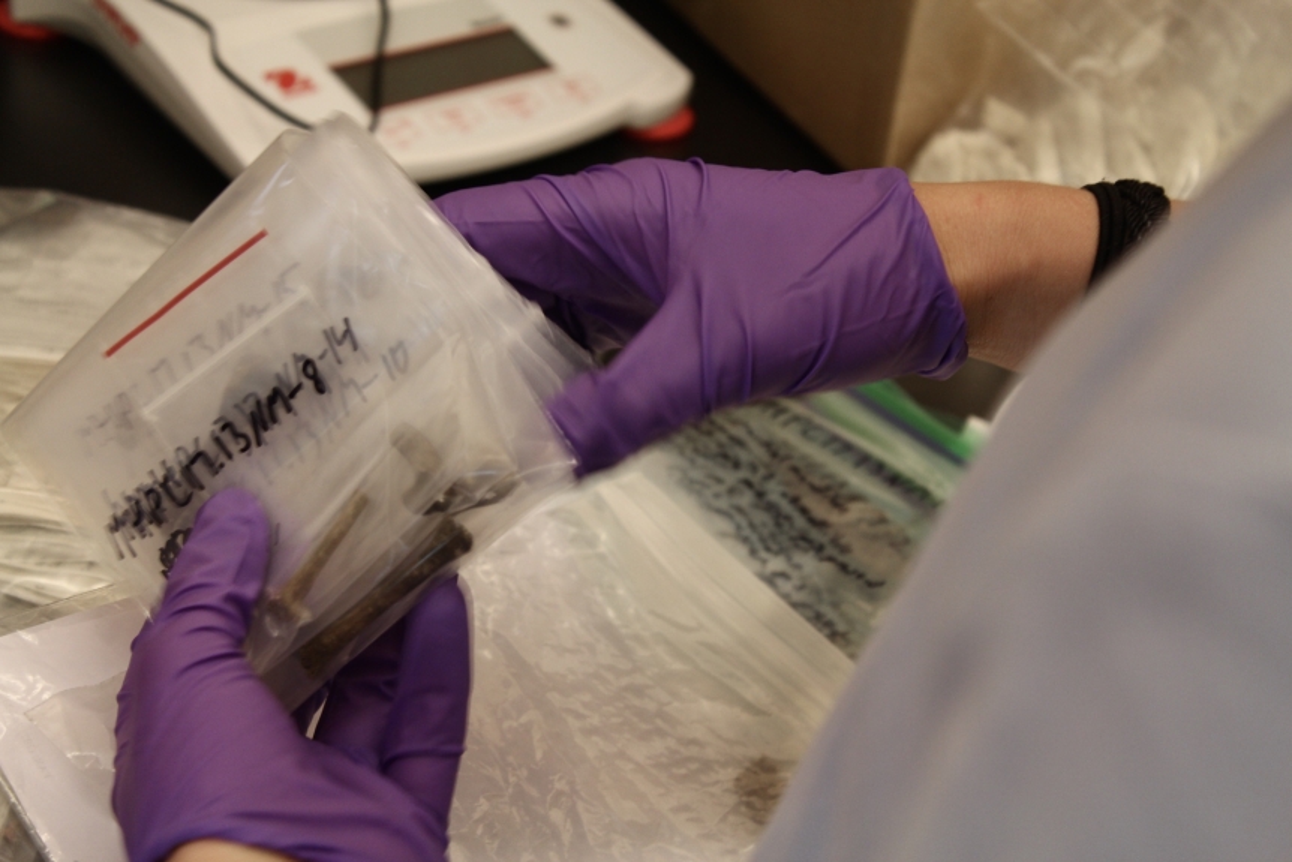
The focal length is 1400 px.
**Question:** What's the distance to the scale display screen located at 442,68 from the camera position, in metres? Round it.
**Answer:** 0.61

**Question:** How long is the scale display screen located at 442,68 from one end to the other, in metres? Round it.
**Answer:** 0.08

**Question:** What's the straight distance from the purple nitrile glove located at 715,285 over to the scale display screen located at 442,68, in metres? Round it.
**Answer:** 0.25

